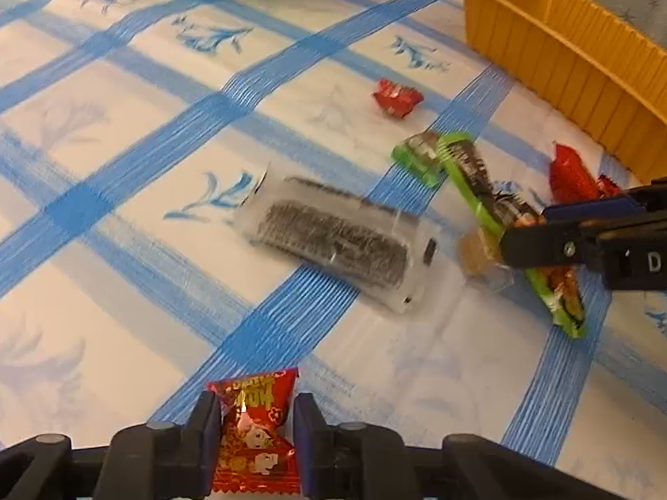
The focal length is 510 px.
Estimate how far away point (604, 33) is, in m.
0.386
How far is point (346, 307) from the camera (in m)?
0.217
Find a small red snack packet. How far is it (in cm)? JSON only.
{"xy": [255, 461], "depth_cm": 14.2}
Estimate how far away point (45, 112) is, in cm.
27.8
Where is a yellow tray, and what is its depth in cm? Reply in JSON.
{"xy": [568, 49], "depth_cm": 28.5}
